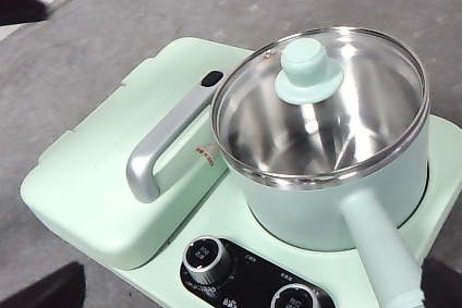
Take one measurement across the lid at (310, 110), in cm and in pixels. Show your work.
Physical span ≈ 15.2 cm
Edges: (218, 142), (423, 73)
Apparent span = √((423 - 218)² + (142 - 73)²) = 216 px
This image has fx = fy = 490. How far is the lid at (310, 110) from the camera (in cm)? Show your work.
Depth = focal length · physical span / apparent span = 490 · 15.2 / 216 = 34.5 cm
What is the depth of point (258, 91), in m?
0.390
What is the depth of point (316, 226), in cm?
34.8
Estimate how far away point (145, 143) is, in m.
0.403
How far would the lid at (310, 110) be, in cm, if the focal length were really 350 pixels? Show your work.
Depth = focal length · physical span / apparent span = 350 · 15.2 / 216 = 24.6 cm
